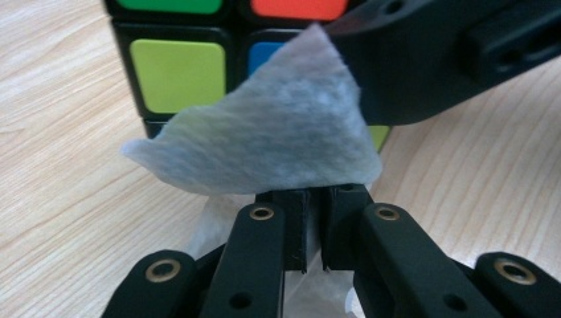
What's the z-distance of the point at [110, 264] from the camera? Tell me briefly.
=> Looks like 118 mm.
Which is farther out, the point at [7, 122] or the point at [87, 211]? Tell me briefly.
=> the point at [7, 122]
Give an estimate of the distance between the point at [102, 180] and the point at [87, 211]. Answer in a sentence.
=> I get 16 mm.
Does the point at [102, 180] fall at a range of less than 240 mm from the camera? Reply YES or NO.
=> YES
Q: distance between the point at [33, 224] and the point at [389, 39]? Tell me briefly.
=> 159 mm
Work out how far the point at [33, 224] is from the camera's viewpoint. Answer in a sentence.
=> That's 127 mm.
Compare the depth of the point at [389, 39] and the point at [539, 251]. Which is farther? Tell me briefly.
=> The point at [539, 251], I'd say.
